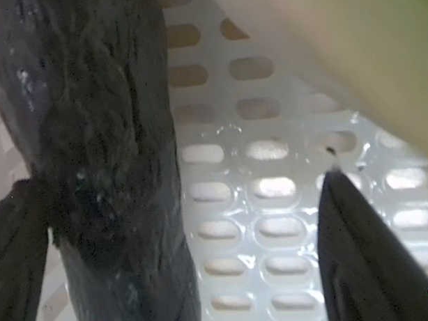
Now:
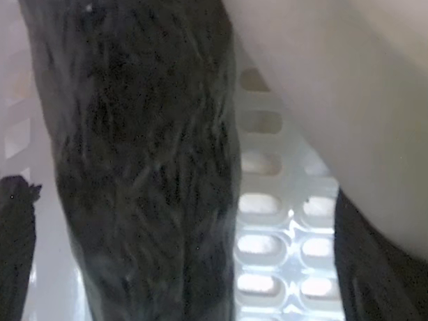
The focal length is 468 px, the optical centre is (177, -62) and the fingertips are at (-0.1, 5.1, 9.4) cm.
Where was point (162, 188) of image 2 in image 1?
[104, 39]
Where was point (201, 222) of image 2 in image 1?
[143, 69]
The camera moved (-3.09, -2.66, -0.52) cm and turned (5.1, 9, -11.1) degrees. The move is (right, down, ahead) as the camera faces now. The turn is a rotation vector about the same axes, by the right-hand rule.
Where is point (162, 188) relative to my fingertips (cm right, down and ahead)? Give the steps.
Same point in image 1: (104, 39)
Lens distortion: small
Without the rotation = (104, 39) rotated by (-5.1, -9, 11.1) degrees = (0, 64)
Parallax in x = 0 − 162 = -162 px
Pixels from centre = 0 − 177 = -177 px
Depth = (focal length × move right − pixels from centre × move ahead) / parallax = (468 × (-3.09) − (-177) × (-0.52)) / (-162) = (-1446.12 − 92.04) / (-162) = -1538.16 / (-162) = 9.5 cm
Right of the camera ≈ -0.3 cm
Down from the camera ≈ 4.8 cm
From the fingertips = (right, down, depth) − fingertips = (-0.3, 4.8, 9.5) − (-0.1, 5.1, 9.4) = (-0.2, -0.3, 0.1) cm
If I closed now, would that point be between the fingertips? yes
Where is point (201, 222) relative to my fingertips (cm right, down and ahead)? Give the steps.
Same point in image 1: (143, 69)
Lens distortion: small
Without the rotation = (143, 69) rotated by (-5.1, -9, 11.1) degrees = (35, 103)
Parallax in x = 35 − 201 = -166 px
Pixels from centre = 35 − 177 = -142 px
Depth = (focal length × move right − pixels from centre × move ahead) / parallax = (468 × (-3.09) − (-142) × (-0.52)) / (-166) = (-1446.12 − 73.84) / (-166) = -1519.96 / (-166) = 9.2 cm
Right of the camera ≈ 0.5 cm
Down from the camera ≈ 5.2 cm
From the fingertips = (right, down, depth) − fingertips = (0.5, 5.2, 9.2) − (-0.1, 5.1, 9.4) = (0.6, 0.1, -0.2) cm
If I closed now, would that point be between the fingertips? yes
